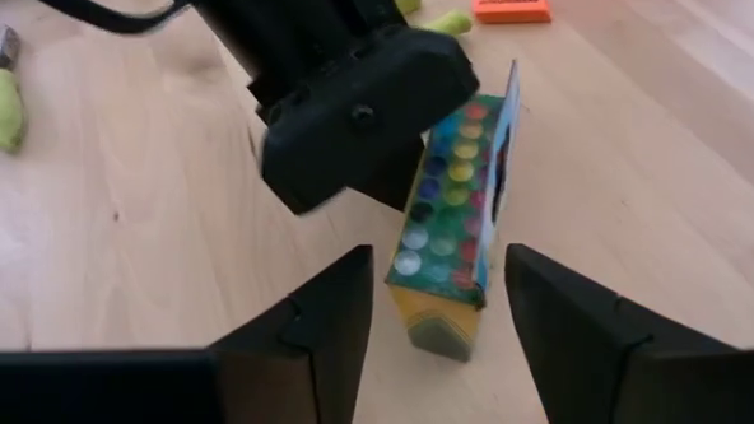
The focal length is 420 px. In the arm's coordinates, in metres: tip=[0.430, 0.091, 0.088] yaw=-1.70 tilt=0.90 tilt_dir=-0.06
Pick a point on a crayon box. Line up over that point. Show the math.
Crayon box: pixel (455, 226)
Going straight down, the gripper lands at: (445, 269)
Gap right in the image ≈ 0.003 m
Gap up in the image ≈ 0.014 m
Image right, in the arm's axes = (cos(yaw), sin(yaw)) = (cos(-1.70), sin(-1.70)) = (-0.129, -0.992)
Image up, in the arm's axes = (-sin(yaw), cos(yaw)) = (0.992, -0.129)
Move = gap right × image right + gap up × image up = 0.003 × (-0.129, -0.992) + 0.014 × (0.992, -0.129) = (0.014, -0.005) m
New position = tip + move = (0.430, 0.091) + (0.014, -0.005) = (0.444, 0.086) m
Distance to move = √(0.014² + (-0.005)²) = 0.015 m
Lined up already (within 0.02 m)? 0.015 < 0.02, so yes
